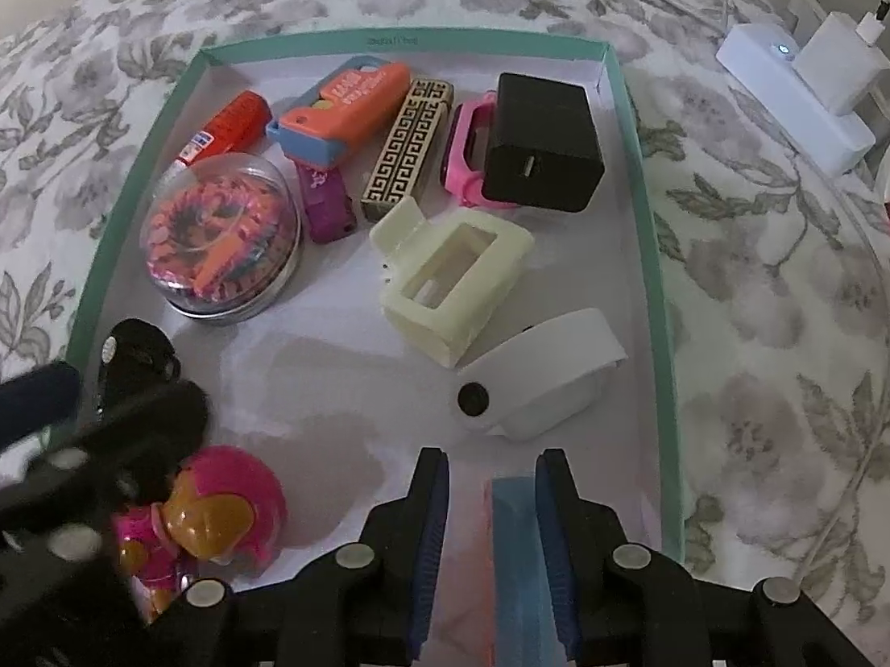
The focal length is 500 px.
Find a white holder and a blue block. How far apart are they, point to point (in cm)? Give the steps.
White holder: pixel (544, 382), depth ≈ 13.5 cm
Blue block: pixel (519, 571), depth ≈ 11.9 cm
Offset in the image plane ≈ 4.9 cm
Depth offset = 13.5 - 11.9 = 1.6 cm
Distance = √(offset in the image plane² + depth offset²) = √(4.9² + 1.6²) = 5.2 cm
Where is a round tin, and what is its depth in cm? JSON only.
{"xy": [225, 249], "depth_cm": 16.2}
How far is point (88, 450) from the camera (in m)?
0.065
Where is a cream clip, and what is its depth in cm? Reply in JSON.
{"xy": [459, 281], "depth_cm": 16.9}
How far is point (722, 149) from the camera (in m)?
0.237
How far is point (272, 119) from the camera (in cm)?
22.3
